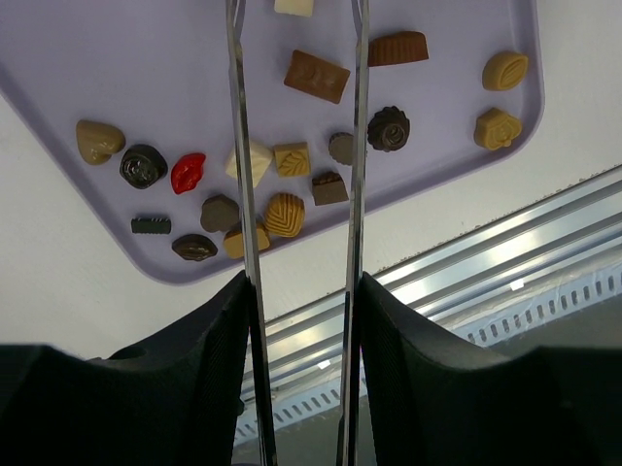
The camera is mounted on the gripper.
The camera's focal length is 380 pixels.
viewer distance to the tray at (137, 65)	22.9 cm
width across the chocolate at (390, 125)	2.7 cm
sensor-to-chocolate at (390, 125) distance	24.2 cm
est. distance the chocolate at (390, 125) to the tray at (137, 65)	16.0 cm
